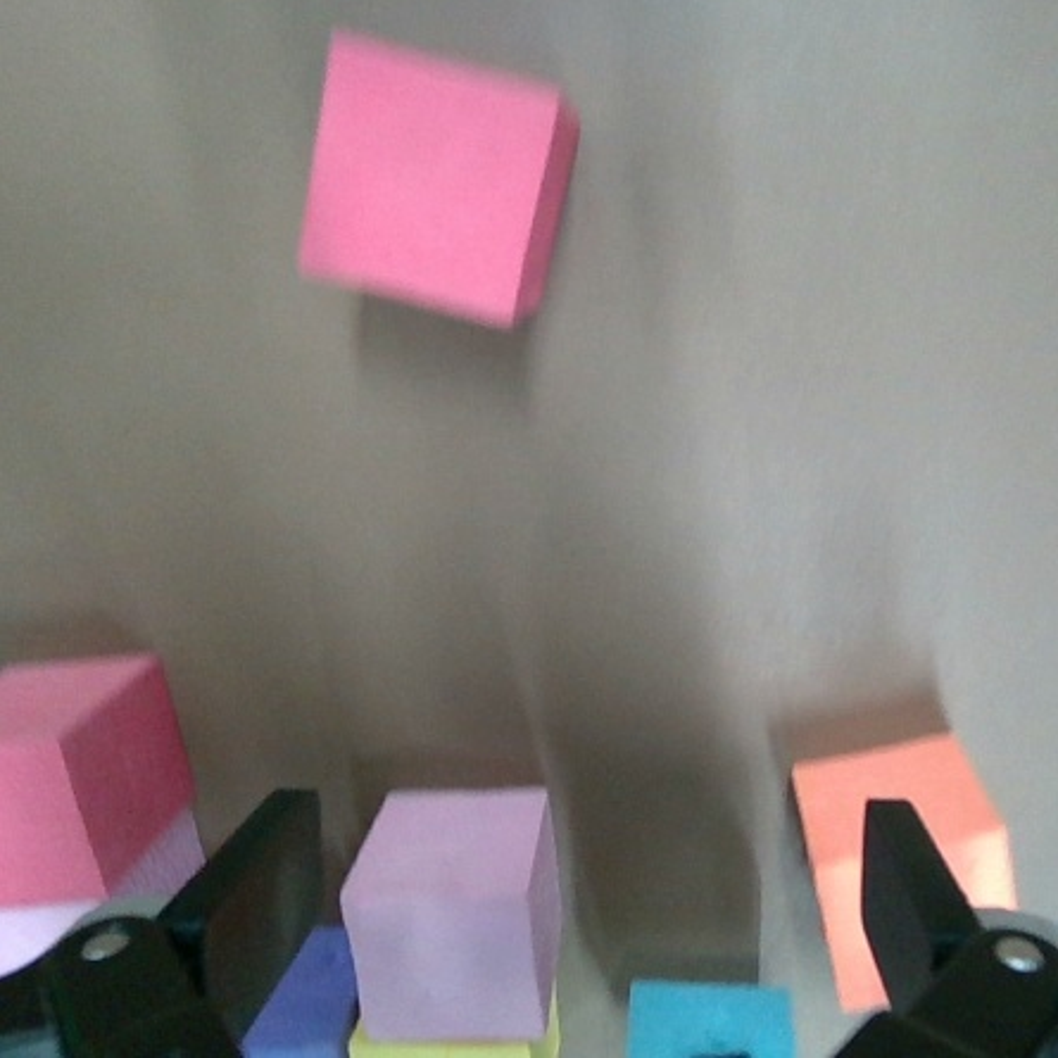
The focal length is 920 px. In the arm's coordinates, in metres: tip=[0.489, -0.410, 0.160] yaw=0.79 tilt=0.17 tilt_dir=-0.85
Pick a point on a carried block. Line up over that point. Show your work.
Carried block: at (678, 1021)
Going straight down, the gripper lands at: (627, 553)
Gap right in the image: about 0.016 m
Gap up in the image: about -0.156 m
Image right, in the arm's axes = (cos(yaw), sin(yaw)) = (cos(0.79), sin(0.79)) = (0.704, 0.710)
Image up, in the arm's axes = (-sin(yaw), cos(yaw)) = (-0.710, 0.704)
Move = gap right * image right + gap up * image up = 0.016 * (0.704, 0.710) + (-0.156) * (-0.710, 0.704) = (0.122, -0.098) m
Target = tip + move = (0.489, -0.410) + (0.122, -0.098) = (0.611, -0.508) m
Distance to move = sqrt(0.122^2 + (-0.098)^2) = 0.156 m
Lined up to begin with (within 0.02 m)? 0.156 >= 0.02, so no
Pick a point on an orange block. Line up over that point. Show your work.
Orange block: at (926, 771)
Going straight down, the gripper lands at: (627, 553)
Gap right in the image: about 0.105 m
Gap up in the image: about -0.078 m
Image right, in the arm's axes = (cos(yaw), sin(yaw)) = (cos(0.79), sin(0.79)) = (0.704, 0.710)
Image up, in the arm's axes = (-sin(yaw), cos(yaw)) = (-0.710, 0.704)
Move = gap right * image right + gap up * image up = 0.105 * (0.704, 0.710) + (-0.078) * (-0.710, 0.704) = (0.129, 0.020) m
Target = tip + move = (0.489, -0.410) + (0.129, 0.020) = (0.618, -0.390) m
Distance to move = sqrt(0.129^2 + 0.020^2) = 0.131 m
Lined up to begin with (within 0.02 m)? 0.131 >= 0.02, so no
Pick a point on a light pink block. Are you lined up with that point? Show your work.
Light pink block: at (43, 783)
Going straight down, the gripper lands at: (627, 553)
Gap right in the image: about -0.184 m
Gap up in the image: about -0.056 m
Image right, in the arm's axes = (cos(yaw), sin(yaw)) = (cos(0.79), sin(0.79)) = (0.704, 0.710)
Image up, in the arm's axes = (-sin(yaw), cos(yaw)) = (-0.710, 0.704)
Move = gap right * image right + gap up * image up = -0.184 * (0.704, 0.710) + (-0.056) * (-0.710, 0.704) = (-0.090, -0.170) m
Target = tip + move = (0.489, -0.410) + (-0.090, -0.170) = (0.399, -0.580) m
Distance to move = sqrt((-0.090)^2 + (-0.170)^2) = 0.192 m
Lined up (within 0.02 m)? 0.192 >= 0.02, so no
